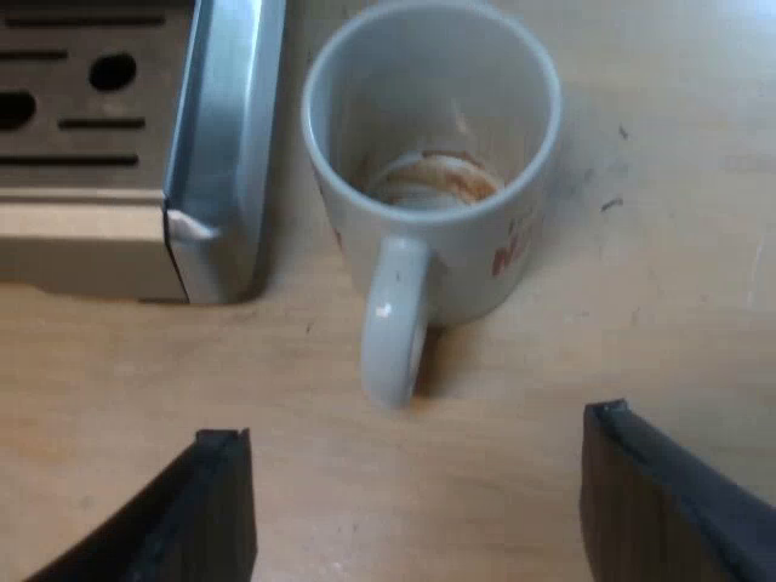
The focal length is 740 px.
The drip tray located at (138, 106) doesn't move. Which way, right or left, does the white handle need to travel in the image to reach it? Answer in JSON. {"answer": "left"}
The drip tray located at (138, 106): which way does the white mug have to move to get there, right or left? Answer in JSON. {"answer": "left"}
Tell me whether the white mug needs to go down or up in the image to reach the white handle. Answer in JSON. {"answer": "down"}
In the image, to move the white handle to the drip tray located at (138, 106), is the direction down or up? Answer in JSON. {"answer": "up"}
